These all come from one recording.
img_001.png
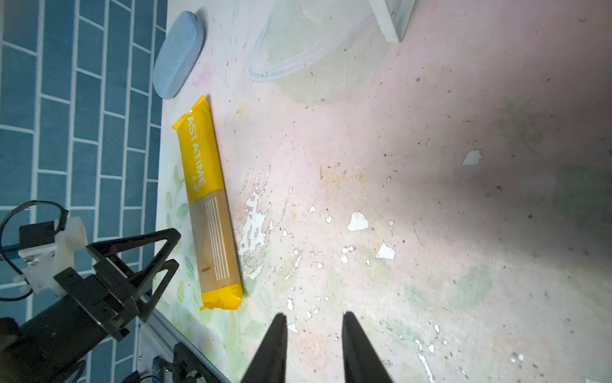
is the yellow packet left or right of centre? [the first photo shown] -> Left.
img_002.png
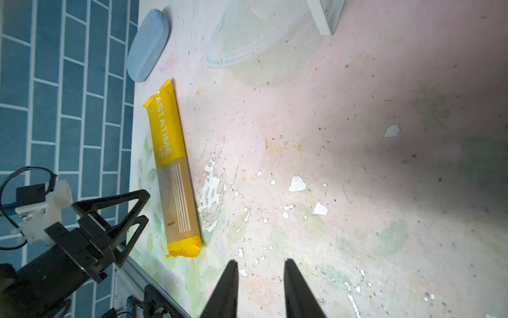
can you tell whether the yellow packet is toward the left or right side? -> Left.
